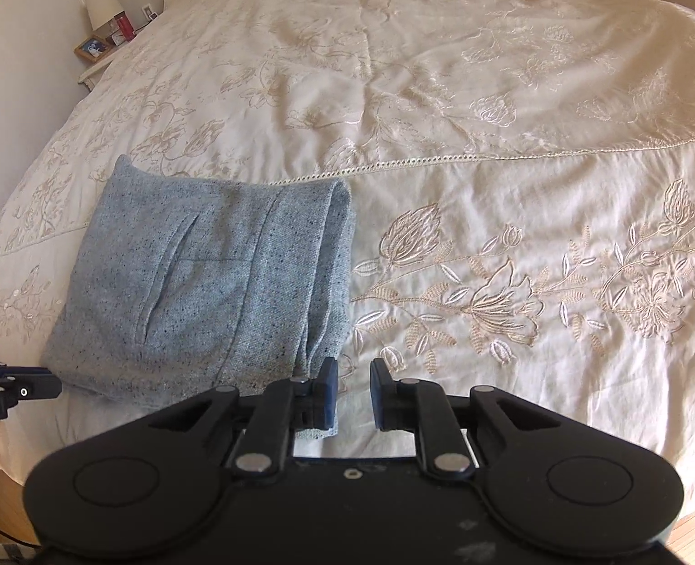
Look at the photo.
Measured from the camera, the spot at pixel (549, 243) is 22.2 centimeters away.
The spot at pixel (480, 241) lies at roughly 23.3 centimeters from the camera.
The real-world distance between the spot at pixel (549, 243) and the spot at pixel (478, 268) is approximately 6.2 centimeters.
As the crow flies, the spot at pixel (463, 311) to the spot at pixel (203, 508) is 20.5 centimeters.
The camera is separated from the spot at pixel (203, 508) by 4.2 centimeters.
The photo places the spot at pixel (408, 404) at a depth of 9.6 centimeters.
